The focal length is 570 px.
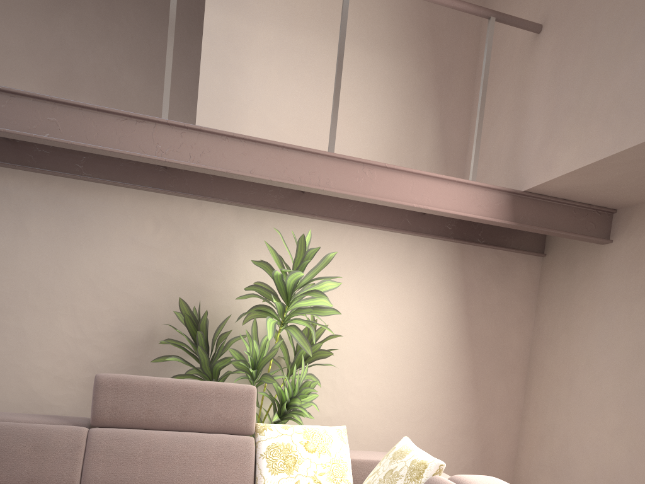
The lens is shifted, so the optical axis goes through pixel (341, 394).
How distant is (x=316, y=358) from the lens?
11.8ft

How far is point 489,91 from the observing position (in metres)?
3.93

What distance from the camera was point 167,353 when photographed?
3684 mm

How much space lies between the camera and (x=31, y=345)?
3466 mm

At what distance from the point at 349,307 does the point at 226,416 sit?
1.45m

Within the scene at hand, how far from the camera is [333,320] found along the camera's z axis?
3.95 meters

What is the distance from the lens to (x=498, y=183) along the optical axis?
12.2ft

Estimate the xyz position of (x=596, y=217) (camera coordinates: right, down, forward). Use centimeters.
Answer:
(161, -112, 362)

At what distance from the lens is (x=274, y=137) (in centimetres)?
381

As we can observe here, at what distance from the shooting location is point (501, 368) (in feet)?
14.3

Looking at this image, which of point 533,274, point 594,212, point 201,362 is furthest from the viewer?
point 533,274

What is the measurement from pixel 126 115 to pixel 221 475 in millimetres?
1834

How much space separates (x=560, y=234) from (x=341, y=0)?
2156mm

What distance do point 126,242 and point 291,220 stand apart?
1.06 meters

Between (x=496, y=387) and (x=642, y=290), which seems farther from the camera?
(x=496, y=387)

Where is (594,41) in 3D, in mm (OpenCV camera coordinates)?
(1289, -1795, 2907)

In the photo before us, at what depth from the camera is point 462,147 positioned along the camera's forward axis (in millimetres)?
4173

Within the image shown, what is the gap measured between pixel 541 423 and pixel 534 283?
1072mm

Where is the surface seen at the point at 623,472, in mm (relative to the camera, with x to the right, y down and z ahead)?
(1678, 466, 3398)

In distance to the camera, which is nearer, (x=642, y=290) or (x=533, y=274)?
(x=642, y=290)

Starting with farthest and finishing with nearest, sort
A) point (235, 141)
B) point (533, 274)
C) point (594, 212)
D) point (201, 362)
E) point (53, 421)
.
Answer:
point (533, 274) > point (594, 212) > point (201, 362) > point (235, 141) > point (53, 421)

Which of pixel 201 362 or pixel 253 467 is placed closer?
pixel 253 467

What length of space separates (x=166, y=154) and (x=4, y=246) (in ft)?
4.10
